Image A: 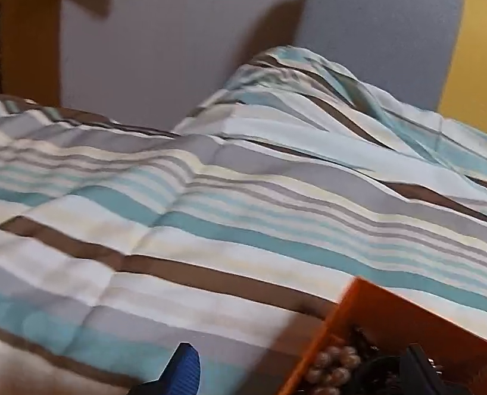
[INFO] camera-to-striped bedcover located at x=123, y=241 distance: 26.7 cm
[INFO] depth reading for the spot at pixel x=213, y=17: 114.1 cm
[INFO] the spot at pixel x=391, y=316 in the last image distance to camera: 19.2 cm
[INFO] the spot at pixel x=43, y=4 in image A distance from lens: 108.6 cm
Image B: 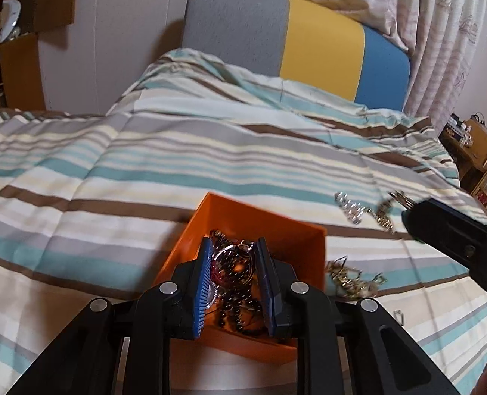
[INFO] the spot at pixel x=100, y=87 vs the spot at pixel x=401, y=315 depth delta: 81.5 cm
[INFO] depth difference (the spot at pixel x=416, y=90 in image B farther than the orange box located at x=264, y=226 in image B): 75.5 cm
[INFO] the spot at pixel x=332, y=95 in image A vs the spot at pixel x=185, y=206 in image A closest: the spot at pixel x=185, y=206 in image A
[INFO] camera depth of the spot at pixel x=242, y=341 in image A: 20.9 cm
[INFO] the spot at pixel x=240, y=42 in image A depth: 116.7 cm
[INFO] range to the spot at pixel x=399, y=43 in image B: 78.8 cm
